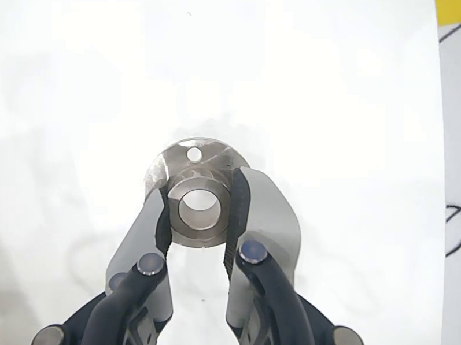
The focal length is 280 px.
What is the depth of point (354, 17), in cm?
13.9
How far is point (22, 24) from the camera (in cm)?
16.0
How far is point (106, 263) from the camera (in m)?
0.198
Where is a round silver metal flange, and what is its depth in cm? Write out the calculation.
Pixel: (196, 168)
Edge pixels: (175, 242), (207, 138)
Size in the image = √((207 - 175)² + (242 - 138)²) = 109 px
Physical size ≈ 4.9 cm
Distance from the camera = focal length · physical size / size in the image = 280 · 4.9 / 109 = 12.6 cm
